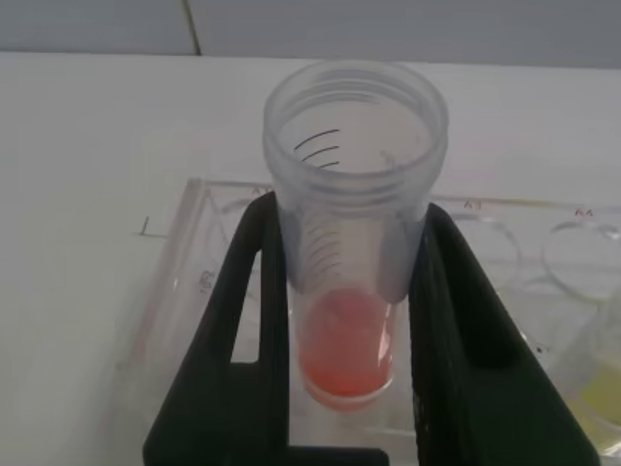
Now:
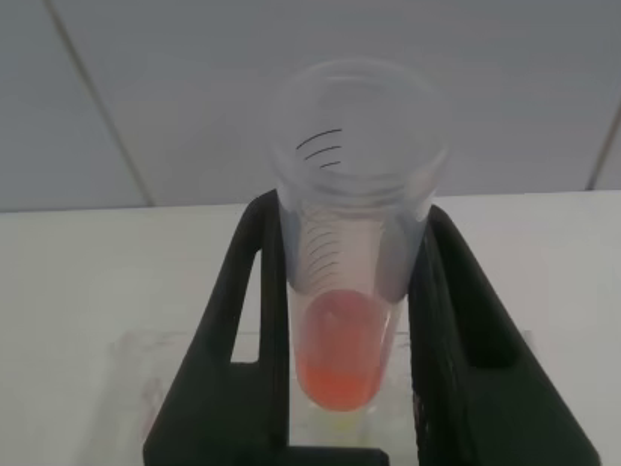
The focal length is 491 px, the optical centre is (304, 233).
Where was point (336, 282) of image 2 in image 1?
moved
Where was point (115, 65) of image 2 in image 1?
out of view
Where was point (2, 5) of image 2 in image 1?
out of view
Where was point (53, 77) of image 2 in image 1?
out of view
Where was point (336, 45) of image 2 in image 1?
out of view
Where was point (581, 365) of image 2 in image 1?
out of view
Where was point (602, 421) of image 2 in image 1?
out of view
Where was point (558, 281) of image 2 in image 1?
out of view
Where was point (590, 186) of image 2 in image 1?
out of view
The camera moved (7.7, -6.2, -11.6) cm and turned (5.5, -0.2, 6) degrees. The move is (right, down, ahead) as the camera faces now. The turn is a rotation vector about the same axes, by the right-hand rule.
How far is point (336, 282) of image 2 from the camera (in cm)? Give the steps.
Same point in image 1: it moved, so can't triangulate
Depth by eye: about 11.2 cm
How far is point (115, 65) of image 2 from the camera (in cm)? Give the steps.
Same point in image 1: out of view, so can't triangulate
Depth by eye: about 35.6 cm
